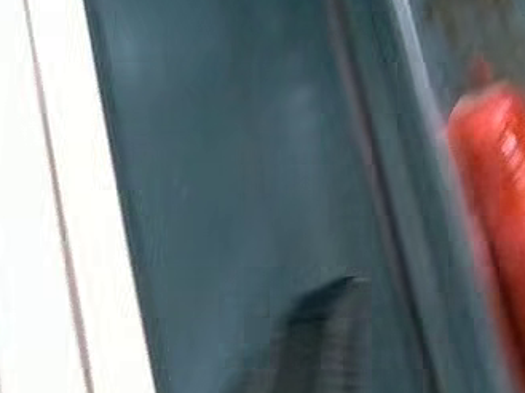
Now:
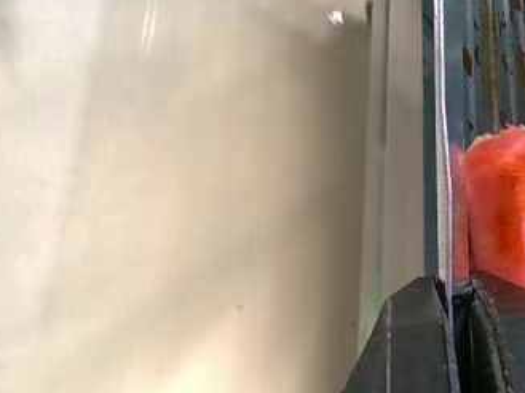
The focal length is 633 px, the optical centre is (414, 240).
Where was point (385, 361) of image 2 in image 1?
on the gripper
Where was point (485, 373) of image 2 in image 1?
on the gripper
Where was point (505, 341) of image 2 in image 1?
on the gripper
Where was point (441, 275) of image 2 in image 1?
on the gripper
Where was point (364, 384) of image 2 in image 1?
on the gripper
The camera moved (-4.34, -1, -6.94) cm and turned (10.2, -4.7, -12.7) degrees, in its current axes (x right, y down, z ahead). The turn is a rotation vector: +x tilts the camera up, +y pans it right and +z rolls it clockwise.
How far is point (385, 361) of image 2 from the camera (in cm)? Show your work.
In image 1: it moves with the camera, so can't triangulate
Depth ≈ 6.9 cm
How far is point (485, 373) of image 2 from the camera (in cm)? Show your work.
In image 1: it moves with the camera, so can't triangulate
Depth ≈ 7.1 cm
